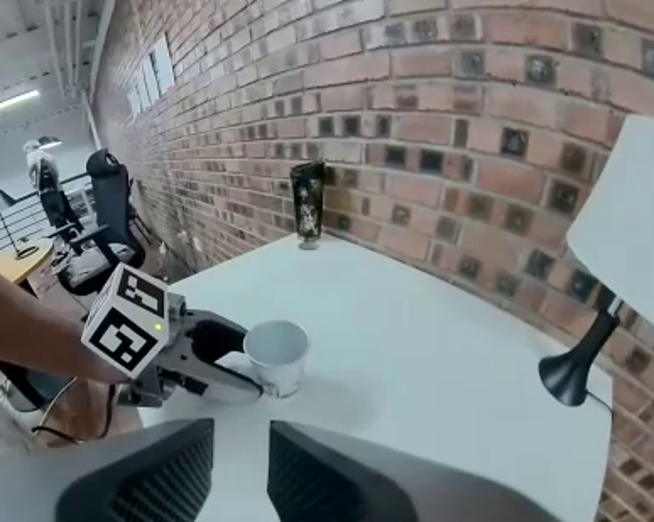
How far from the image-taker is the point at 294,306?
46.8 centimetres

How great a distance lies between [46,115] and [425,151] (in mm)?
5608

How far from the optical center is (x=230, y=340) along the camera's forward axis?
0.30m

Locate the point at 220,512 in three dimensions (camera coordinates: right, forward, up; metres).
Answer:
(-0.086, 0.163, -0.246)

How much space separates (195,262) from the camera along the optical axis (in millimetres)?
1820

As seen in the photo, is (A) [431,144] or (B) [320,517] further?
(A) [431,144]

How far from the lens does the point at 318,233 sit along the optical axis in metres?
0.71

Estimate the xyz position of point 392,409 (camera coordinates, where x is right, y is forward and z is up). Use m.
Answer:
(0.092, 0.299, -0.182)

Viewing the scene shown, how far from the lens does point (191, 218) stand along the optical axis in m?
1.53

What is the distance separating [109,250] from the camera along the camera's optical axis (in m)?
1.11

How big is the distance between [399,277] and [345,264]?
12.4 centimetres

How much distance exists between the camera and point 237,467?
209mm

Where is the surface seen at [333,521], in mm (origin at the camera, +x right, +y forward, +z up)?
(8, 58, -79)

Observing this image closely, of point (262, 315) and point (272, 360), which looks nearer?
point (272, 360)

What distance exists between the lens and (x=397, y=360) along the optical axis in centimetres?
37.2

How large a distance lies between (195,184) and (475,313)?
139.6 centimetres

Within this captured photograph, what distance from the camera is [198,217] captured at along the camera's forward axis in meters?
1.43

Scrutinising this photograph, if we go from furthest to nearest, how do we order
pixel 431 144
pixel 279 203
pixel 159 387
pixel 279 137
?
pixel 279 203 > pixel 279 137 > pixel 431 144 > pixel 159 387

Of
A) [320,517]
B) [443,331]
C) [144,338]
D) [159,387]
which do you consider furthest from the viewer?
[443,331]

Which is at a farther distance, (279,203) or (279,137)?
(279,203)

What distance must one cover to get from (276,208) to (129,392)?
762mm

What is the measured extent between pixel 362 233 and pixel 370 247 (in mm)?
40

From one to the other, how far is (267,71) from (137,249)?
136.3 cm
